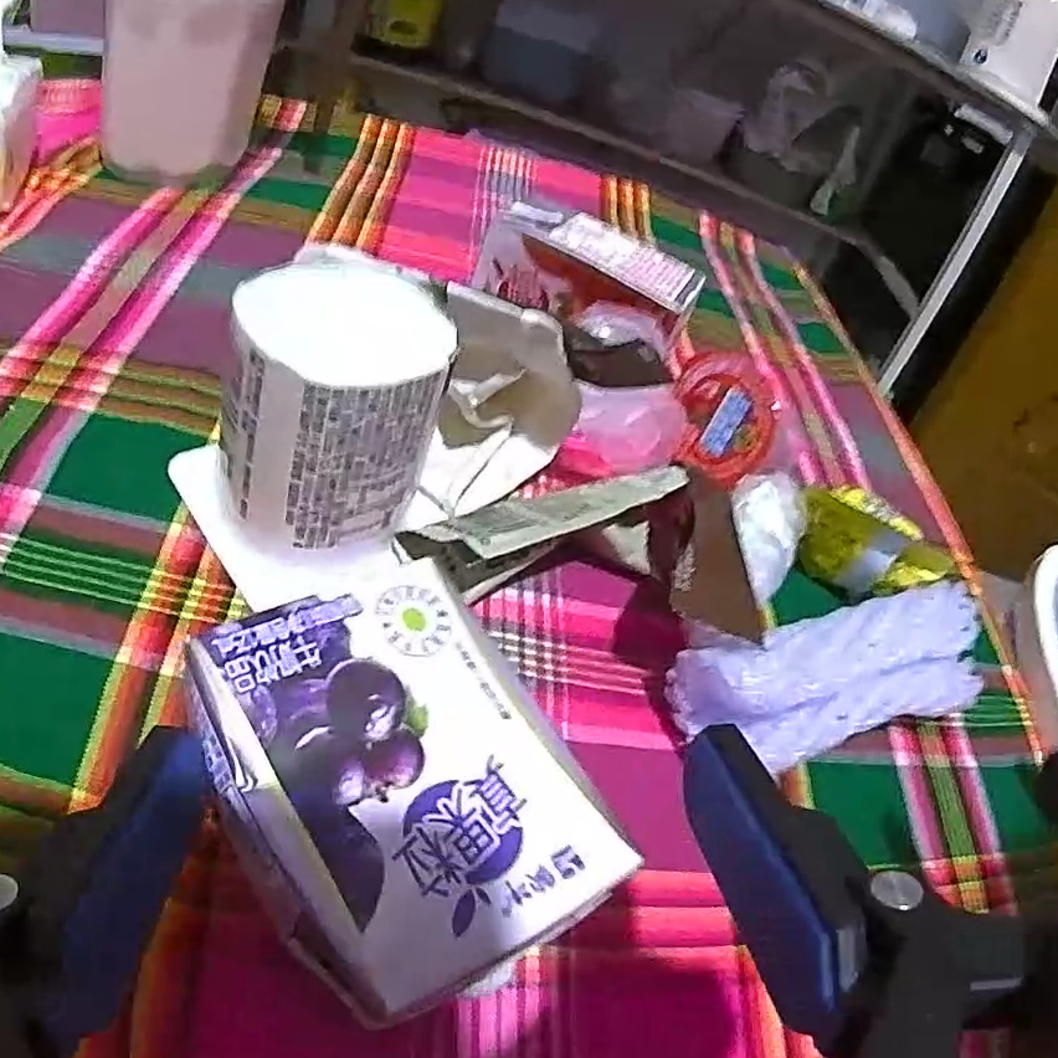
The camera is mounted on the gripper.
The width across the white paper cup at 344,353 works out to 1.8 inches.
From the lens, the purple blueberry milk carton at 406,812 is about 4.4 inches away.
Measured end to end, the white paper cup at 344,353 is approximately 2.6 inches.
